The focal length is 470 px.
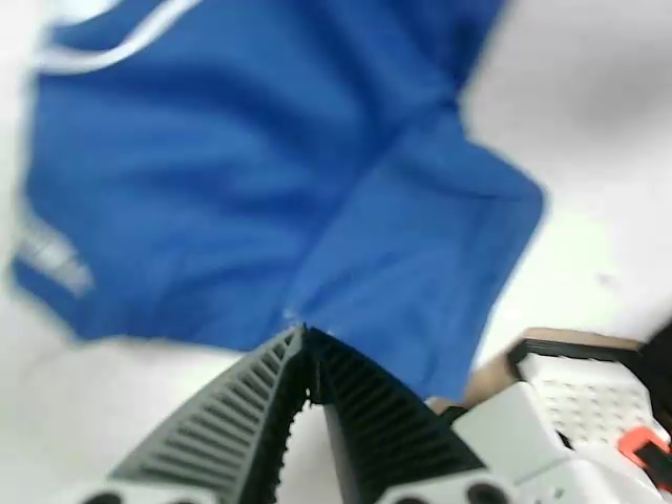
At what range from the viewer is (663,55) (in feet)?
0.577

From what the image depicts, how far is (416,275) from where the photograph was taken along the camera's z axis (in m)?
0.216

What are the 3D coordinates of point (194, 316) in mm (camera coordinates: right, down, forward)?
(-68, 30, 224)

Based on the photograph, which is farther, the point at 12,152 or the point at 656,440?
the point at 656,440

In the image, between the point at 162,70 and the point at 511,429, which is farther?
the point at 511,429

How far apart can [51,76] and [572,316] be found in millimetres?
244

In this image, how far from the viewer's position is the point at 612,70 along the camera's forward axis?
17.9 centimetres

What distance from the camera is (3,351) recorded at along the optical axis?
23.6 centimetres

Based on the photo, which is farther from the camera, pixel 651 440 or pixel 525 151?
pixel 651 440

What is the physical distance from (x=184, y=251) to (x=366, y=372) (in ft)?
0.426

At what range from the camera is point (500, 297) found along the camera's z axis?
22.0cm

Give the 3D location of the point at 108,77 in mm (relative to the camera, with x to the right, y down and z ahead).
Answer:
(-88, -67, 182)

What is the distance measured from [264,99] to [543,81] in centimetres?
10.7

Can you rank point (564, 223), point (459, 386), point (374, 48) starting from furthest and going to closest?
point (459, 386) → point (564, 223) → point (374, 48)

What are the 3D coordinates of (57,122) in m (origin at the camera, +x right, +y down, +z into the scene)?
(-0.111, -0.052, 0.189)

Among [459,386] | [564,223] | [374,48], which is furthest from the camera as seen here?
[459,386]

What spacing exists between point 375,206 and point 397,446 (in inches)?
5.01

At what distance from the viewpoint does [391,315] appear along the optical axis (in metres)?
0.224

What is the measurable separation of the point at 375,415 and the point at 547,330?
6.32 inches

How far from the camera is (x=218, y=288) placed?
8.62 inches

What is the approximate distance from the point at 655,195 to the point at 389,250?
0.113m

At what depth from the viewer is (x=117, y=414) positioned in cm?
25.1

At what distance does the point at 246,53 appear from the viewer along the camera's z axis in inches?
7.03
